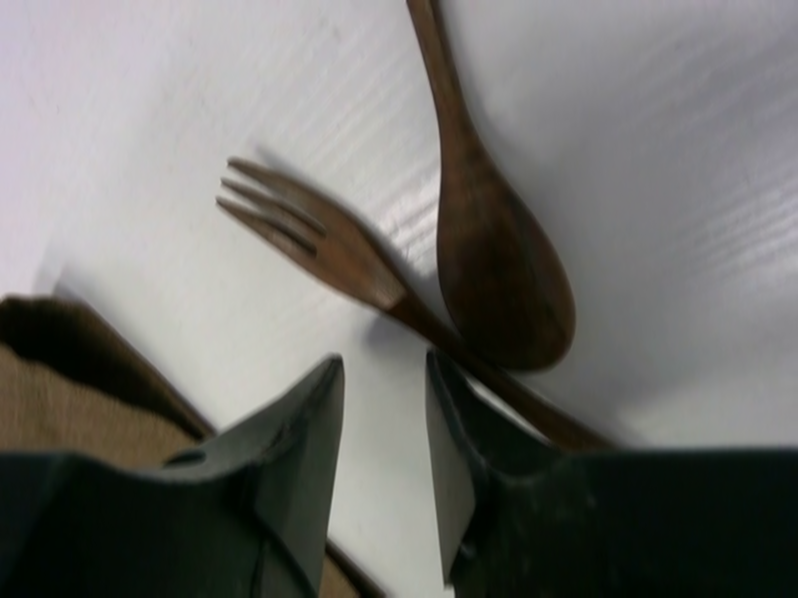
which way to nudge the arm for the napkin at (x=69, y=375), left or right Left
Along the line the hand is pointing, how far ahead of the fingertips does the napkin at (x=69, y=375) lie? About 3.1 centimeters
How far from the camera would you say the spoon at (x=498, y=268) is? About 12.2 centimeters
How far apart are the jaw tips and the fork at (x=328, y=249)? About 3.9 centimeters
